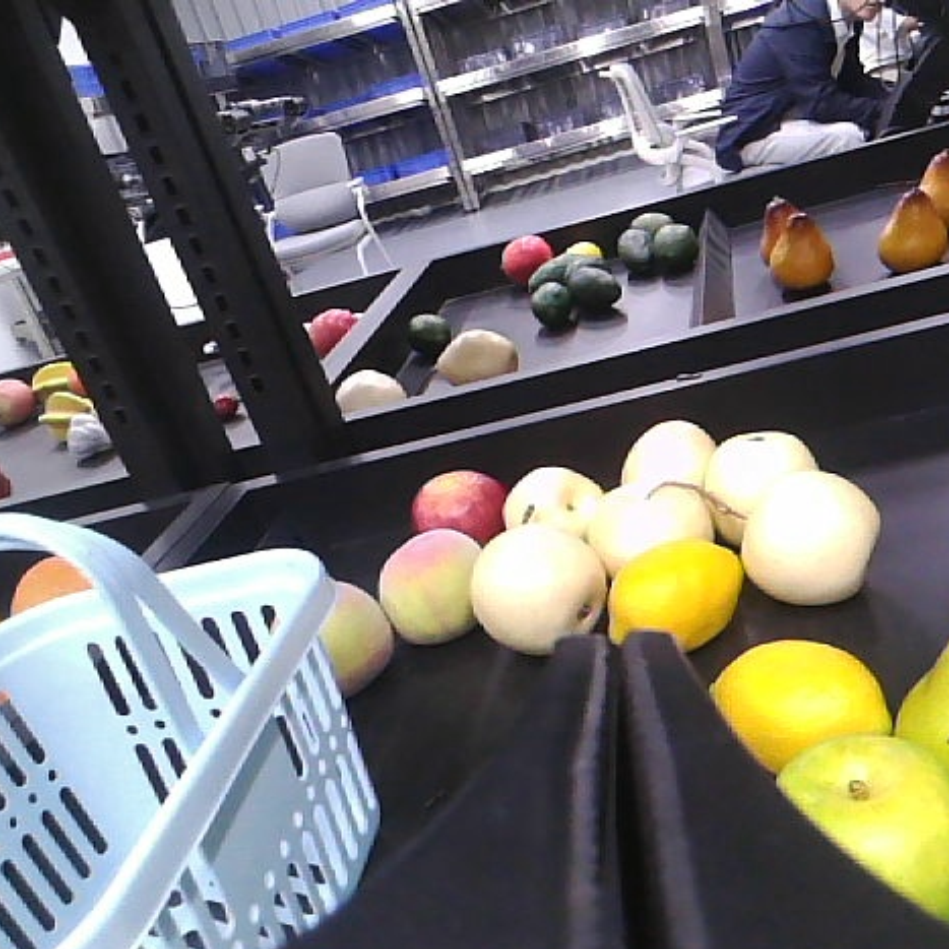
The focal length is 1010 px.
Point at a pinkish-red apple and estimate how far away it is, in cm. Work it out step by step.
Position in the image: (423, 584)
Edge pixels: (423, 643), (432, 528)
Span in pixels = √((432 - 423)² + (643 - 528)²) = 115 px
Physical span ≈ 8.2 cm
Depth = focal length · physical span / span in pixels = 1010 · 8.2 / 115 = 72.0 cm
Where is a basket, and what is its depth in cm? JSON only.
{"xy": [171, 801], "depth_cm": 34.3}
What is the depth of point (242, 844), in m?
0.394
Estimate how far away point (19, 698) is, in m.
0.518
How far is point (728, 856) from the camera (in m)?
0.073
